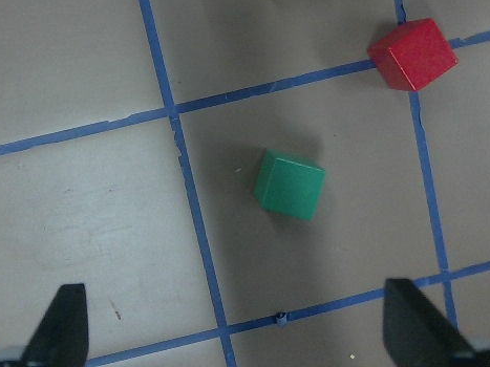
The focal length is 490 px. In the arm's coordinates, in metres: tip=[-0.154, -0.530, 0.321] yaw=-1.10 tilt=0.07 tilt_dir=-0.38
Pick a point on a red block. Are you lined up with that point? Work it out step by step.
Red block: pixel (413, 55)
Spot straight below the gripper: (192, 152)
Error right in the picture: about 0.197 m
Error up in the picture: about 0.090 m
Picture right, in the arm's axes = (cos(yaw), sin(yaw)) = (cos(-1.10), sin(-1.10)) = (0.454, -0.891)
Picture up, in the arm's axes = (-sin(yaw), cos(yaw)) = (0.891, 0.454)
Move = error right * picture right + error up * picture up = 0.197 * (0.454, -0.891) + 0.090 * (0.891, 0.454) = (0.170, -0.135) m
New position = tip + move = (-0.154, -0.530) + (0.170, -0.135) = (0.016, -0.665) m
Length of the move = sqrt(0.170^2 + (-0.135)^2) = 0.217 m
Lined up (within 0.02 m)? 0.217 >= 0.02, so no
